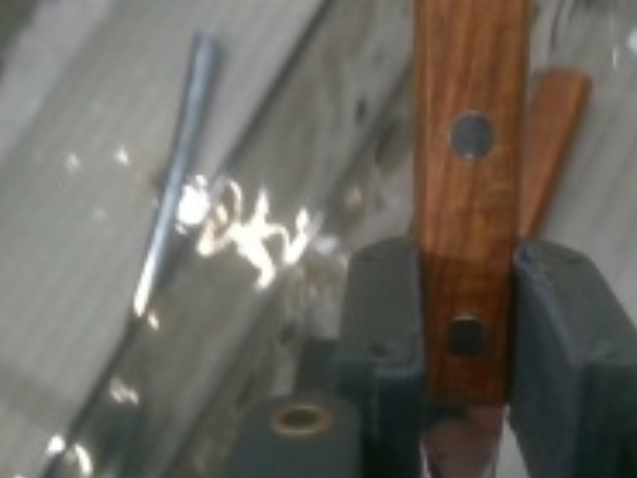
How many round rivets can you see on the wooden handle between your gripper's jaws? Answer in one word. Two
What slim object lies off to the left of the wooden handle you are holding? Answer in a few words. A thin grey metallic rod
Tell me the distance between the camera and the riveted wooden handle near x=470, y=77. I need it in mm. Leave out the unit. 80
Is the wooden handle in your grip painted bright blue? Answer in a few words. No, it's brown.
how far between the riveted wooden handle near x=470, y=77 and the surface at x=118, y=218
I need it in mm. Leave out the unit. 215
